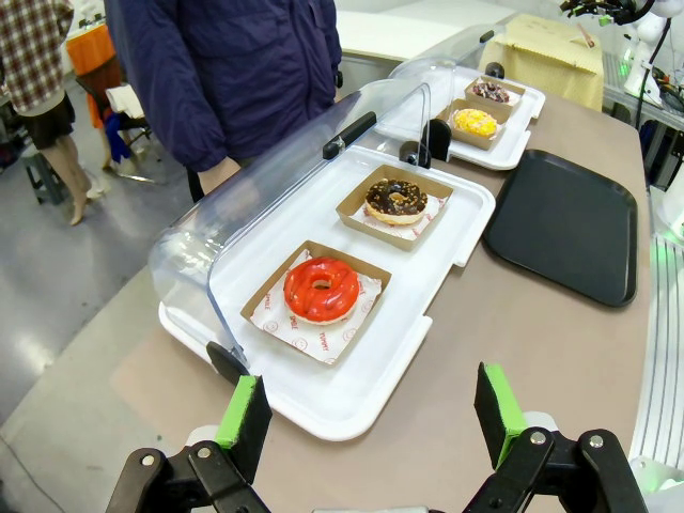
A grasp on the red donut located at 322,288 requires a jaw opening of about 8.8 centimetres.
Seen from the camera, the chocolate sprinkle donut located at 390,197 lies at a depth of 57.8 centimetres.
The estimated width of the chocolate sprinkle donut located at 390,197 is 9.2 centimetres.
